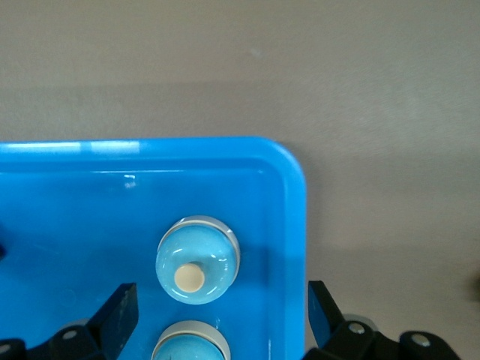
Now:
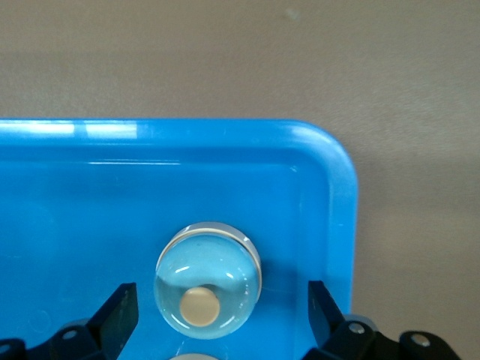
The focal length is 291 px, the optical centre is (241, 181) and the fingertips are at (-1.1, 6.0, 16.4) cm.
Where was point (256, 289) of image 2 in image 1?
[234, 265]
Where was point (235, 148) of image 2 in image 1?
[215, 158]
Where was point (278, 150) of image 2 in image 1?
[247, 159]
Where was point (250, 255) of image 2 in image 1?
[229, 240]
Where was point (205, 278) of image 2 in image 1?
[193, 257]
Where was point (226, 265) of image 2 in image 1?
[209, 247]
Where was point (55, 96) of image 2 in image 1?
[74, 120]
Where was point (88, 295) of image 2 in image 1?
[105, 276]
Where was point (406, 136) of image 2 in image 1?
[348, 144]
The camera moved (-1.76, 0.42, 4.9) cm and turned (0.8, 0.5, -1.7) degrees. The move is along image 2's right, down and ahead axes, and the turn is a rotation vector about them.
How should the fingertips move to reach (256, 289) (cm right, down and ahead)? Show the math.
Same point in image 1: (234, 265)
Lens distortion: small
With the camera's turn undone = (234, 265) rotated by (-0.8, -0.5, 1.7) degrees = (229, 269)
Disparity in x = 229 - 256 = -27 px
Pixels from centre = 229 - 241 = -12 px
Depth = (focal length × move right - pixels from centre × move ahead) / disparity = (291 × (-1.76) - (-12) × 4.9) / (-27) = (-512.16 - (-58.8)) / (-27) = -453.36 / (-27) = 16.8 cm
Right of the camera = (x - centre x) × depth / focal length = (256 - 241) × 16.8 / 291 = 0.9 cm
Down from the camera = (y - centre y) × depth / focal length = (289 - 181) × 16.8 / 291 = 6.2 cm
Offset = (right, down, depth) - fingertips = (0.9, 6.2, 16.8) - (-1.1, 6.0, 16.4) = (2.0, 0.2, 0.4) cm
Is that point where the fingertips would close? yes
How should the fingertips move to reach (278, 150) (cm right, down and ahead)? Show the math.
Same point in image 1: (247, 159)
Lens distortion: small
With the camera's turn undone = (247, 159) rotated by (-0.8, -0.5, 1.7) degrees = (245, 163)
Disparity in x = 245 - 278 = -33 px
Pixels from centre = 245 - 241 = 4 px
Depth = (focal length × move right - pixels from centre × move ahead) / disparity = (291 × (-1.76) - 4 × 4.9) / (-33) = (-512.16 - 19.6) / (-33) = -531.76 / (-33) = 16.1 cm
Right of the camera = (x - centre x) × depth / focal length = (278 - 241) × 16.1 / 291 = 2.0 cm
Down from the camera = (y - centre y) × depth / focal length = (150 - 181) × 16.1 / 291 = -1.7 cm
Offset = (right, down, depth) - fingertips = (2.0, -1.7, 16.1) - (-1.1, 6.0, 16.4) = (3.1, -7.7, -0.3) cm
Is that point where the fingertips would close? no
